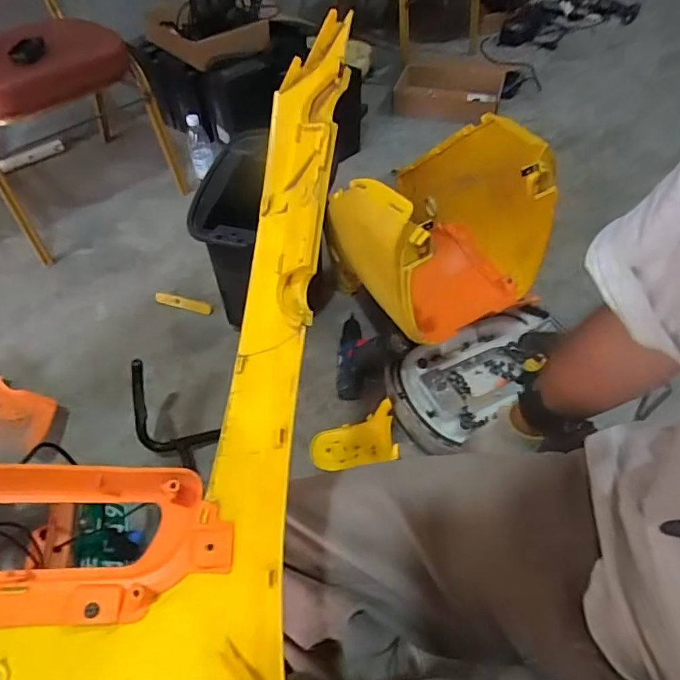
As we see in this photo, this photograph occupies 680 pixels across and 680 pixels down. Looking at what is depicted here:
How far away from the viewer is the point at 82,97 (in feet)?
4.35

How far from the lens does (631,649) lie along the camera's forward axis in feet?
1.21

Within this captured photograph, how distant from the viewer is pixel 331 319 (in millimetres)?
1129

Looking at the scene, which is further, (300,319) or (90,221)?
(90,221)

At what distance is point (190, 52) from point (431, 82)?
1.02 meters

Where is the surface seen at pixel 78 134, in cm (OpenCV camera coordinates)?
(-93.1, -73.4, 168.1)

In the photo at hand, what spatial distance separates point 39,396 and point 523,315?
3.281ft

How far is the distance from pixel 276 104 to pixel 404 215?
0.31 metres

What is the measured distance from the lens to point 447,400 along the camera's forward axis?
0.92m

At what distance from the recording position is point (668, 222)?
321mm

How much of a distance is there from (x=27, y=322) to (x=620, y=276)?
1283 millimetres

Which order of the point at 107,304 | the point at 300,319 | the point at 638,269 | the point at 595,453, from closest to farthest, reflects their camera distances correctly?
the point at 300,319 → the point at 638,269 → the point at 595,453 → the point at 107,304

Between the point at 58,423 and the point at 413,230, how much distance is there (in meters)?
0.81

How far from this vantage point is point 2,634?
320mm

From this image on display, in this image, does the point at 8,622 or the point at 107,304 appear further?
the point at 107,304

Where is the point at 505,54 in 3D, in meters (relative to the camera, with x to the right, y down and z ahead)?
(0.734, -1.289, 2.212)

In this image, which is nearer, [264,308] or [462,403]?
[264,308]

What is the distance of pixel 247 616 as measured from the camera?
0.33 m

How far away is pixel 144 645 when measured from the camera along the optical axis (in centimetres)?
33.3

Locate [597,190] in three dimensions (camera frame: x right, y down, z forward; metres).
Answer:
(0.734, -0.438, 1.462)

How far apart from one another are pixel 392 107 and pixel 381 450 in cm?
141.1

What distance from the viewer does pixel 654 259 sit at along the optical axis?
0.34 metres

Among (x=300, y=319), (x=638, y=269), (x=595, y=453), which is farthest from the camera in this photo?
(x=595, y=453)
